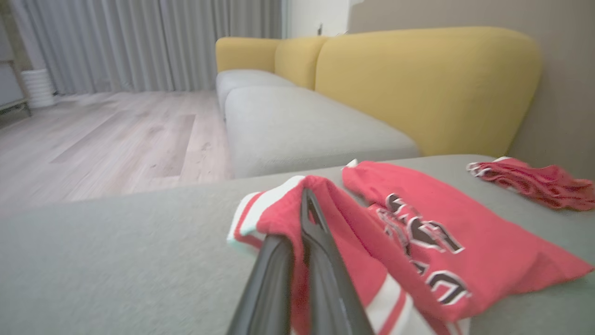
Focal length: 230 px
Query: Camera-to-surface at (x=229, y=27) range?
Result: 308.8cm
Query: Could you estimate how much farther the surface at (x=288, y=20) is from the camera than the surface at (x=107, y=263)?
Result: 271.6cm
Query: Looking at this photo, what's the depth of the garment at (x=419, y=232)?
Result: 23.2cm
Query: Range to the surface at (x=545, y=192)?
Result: 34.6cm
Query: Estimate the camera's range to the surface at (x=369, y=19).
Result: 138.6cm
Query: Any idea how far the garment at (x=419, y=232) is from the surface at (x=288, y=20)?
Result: 346.6cm
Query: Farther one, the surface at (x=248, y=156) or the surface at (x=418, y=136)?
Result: the surface at (x=418, y=136)
